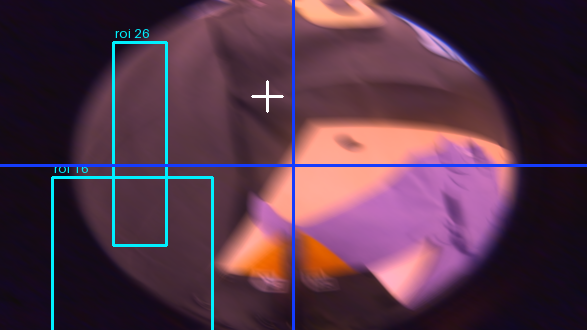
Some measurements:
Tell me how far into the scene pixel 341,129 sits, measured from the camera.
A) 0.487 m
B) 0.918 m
A
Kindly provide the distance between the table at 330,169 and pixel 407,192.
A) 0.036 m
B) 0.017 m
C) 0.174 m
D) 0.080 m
C
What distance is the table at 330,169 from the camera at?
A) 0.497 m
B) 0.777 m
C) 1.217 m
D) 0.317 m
D
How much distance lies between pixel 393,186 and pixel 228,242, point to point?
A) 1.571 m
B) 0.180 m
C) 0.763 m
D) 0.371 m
C
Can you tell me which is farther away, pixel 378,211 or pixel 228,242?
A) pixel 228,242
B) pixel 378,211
A
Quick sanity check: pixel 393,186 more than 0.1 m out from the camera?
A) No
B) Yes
B
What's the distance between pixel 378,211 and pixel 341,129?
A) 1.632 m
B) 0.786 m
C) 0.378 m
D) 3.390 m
C
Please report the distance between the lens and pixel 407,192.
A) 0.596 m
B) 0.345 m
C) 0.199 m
C
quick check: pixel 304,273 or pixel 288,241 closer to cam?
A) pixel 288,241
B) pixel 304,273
B
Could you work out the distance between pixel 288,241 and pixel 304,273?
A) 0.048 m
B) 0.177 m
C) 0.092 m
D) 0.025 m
A
